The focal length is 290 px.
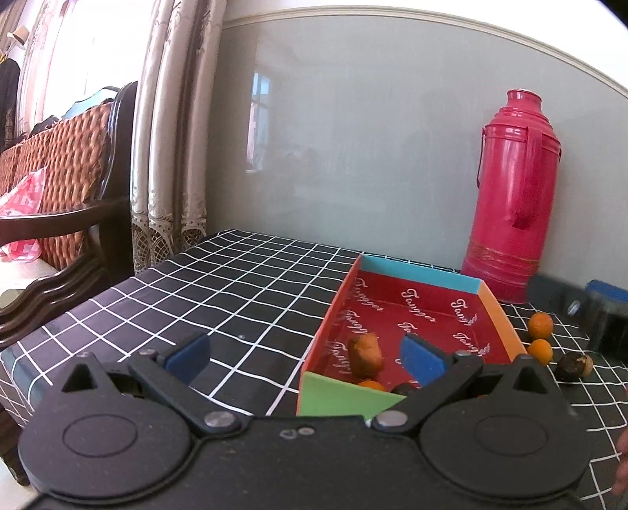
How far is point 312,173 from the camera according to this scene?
0.592 metres

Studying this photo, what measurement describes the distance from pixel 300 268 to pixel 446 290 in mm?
223

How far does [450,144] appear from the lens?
19.26 inches

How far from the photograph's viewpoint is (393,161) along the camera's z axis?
0.535m

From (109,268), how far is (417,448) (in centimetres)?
75.8

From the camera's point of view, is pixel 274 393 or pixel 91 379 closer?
pixel 91 379

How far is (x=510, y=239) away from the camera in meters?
0.379

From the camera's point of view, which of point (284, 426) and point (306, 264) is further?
point (306, 264)

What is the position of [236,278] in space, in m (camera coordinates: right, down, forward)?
(-0.099, 0.018, 0.400)

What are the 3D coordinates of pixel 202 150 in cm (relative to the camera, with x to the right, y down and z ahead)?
(-22.9, -25.2, 57.6)

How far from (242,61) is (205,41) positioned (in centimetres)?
11.2

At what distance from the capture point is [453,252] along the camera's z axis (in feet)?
1.783

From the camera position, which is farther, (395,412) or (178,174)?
(178,174)

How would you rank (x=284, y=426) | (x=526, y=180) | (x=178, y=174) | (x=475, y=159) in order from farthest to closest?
(x=178, y=174), (x=475, y=159), (x=526, y=180), (x=284, y=426)

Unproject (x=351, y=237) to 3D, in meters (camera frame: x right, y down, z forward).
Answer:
(0.092, -0.058, 0.604)

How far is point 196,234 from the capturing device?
62.6cm

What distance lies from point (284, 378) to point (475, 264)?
38.2 cm

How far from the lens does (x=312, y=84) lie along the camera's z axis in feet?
1.759

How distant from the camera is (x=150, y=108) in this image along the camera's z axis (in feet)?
1.606

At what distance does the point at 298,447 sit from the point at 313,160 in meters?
0.591

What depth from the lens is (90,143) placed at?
577mm

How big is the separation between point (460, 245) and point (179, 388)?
58.4 cm

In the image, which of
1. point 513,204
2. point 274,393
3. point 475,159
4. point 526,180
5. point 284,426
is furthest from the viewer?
point 475,159
